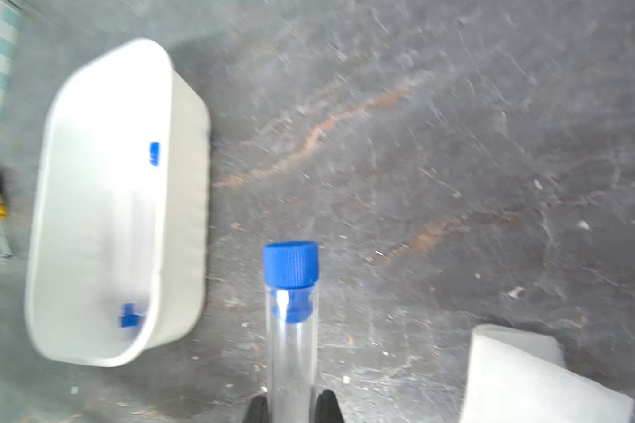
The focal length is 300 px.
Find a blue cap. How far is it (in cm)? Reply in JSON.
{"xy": [290, 259], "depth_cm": 8.4}
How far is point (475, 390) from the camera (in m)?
0.175
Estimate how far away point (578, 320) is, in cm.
16.1
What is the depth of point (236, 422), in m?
0.240
